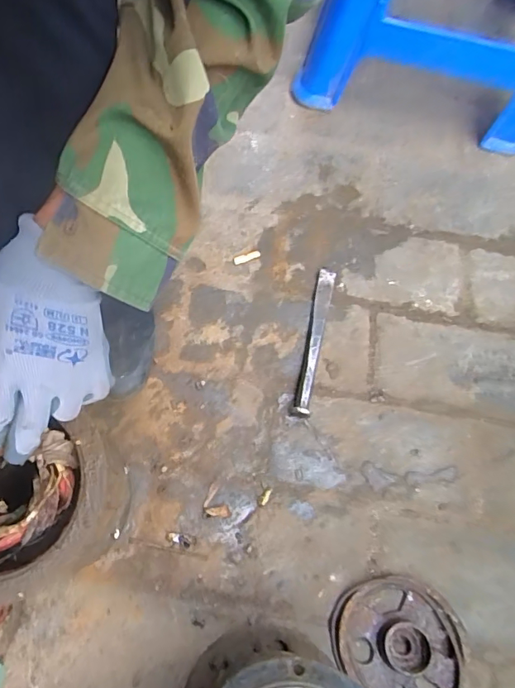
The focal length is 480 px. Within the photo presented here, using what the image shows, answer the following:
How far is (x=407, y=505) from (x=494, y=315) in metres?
0.28

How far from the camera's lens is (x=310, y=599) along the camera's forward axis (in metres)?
0.51

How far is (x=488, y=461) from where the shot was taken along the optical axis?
598 millimetres

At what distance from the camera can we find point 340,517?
1.781 ft

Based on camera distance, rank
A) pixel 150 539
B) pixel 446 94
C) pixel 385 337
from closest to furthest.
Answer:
pixel 150 539
pixel 385 337
pixel 446 94

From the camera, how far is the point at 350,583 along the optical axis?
0.52 metres

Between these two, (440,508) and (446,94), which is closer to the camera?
(440,508)

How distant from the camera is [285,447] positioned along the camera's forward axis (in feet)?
1.86

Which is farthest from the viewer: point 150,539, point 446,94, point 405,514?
point 446,94

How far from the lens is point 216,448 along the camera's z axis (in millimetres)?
553

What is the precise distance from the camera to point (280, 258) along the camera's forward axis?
67.4 cm

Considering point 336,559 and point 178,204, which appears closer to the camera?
point 178,204

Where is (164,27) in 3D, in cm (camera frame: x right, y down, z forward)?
(-5.9, -19.3, 29.4)

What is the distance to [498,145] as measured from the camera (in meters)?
0.81

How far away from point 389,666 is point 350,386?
0.29 metres

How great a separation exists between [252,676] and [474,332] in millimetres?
495

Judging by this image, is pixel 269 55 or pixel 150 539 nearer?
pixel 269 55

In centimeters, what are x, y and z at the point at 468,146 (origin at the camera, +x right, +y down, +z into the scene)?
(30.9, -29.8, 80.8)

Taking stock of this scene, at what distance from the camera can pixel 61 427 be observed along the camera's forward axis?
1.145ft

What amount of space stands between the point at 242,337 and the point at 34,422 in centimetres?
34.2

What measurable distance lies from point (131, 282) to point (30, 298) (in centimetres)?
7.9

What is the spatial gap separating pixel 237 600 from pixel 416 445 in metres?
0.27

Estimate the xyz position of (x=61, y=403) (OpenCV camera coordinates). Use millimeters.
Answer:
(-139, 42, 316)
